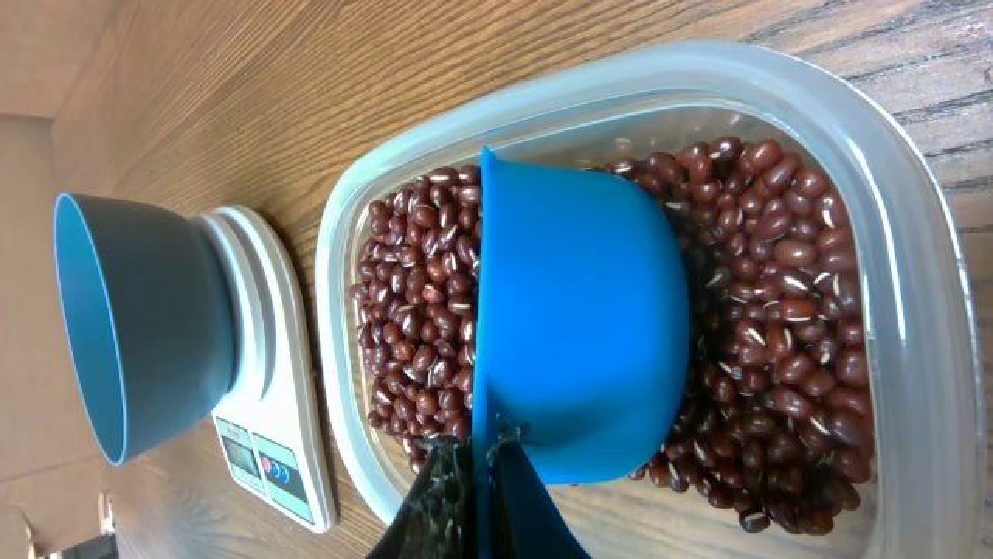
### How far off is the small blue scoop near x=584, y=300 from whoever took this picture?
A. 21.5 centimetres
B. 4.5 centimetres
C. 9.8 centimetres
C. 9.8 centimetres

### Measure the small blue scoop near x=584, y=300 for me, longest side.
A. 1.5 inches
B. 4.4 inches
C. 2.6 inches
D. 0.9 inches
C. 2.6 inches

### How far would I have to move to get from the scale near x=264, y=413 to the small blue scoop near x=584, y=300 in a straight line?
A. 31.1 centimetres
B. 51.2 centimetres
A. 31.1 centimetres

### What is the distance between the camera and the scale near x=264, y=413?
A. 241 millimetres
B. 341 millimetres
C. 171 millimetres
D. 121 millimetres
B. 341 millimetres

